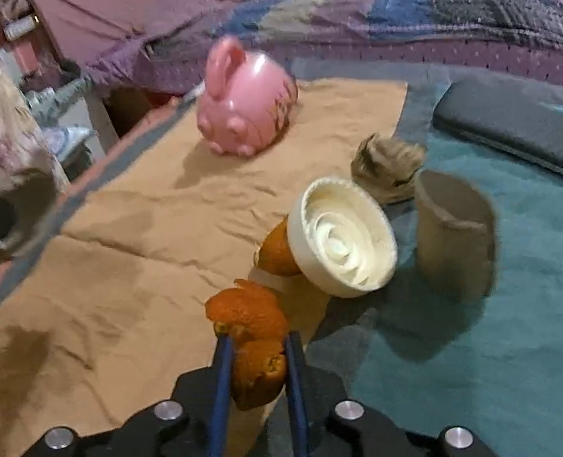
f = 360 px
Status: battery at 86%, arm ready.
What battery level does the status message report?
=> 86%
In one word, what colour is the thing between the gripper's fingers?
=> Orange
Estimate the distance from the camera to the crumpled brown paper located at (387, 161). No need to be exact.
=> The crumpled brown paper located at (387, 161) sits about 21 centimeters away.
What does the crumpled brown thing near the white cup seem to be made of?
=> Paper, it seems
How far off is the spot located at (343, 237) from whoever took this picture? No need to be exact.
=> It's about 18 centimeters away.
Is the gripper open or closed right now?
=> The gripper is partly open, with an orange item between its fingers.
Estimate the camera's range to the spot at pixel (461, 314). No need to be exact.
=> Somewhere near 15 centimeters.
Tell me the distance between the spot located at (343, 237) and the crumpled brown paper located at (387, 161). No need to be exact.
=> I'd say 6 centimeters.
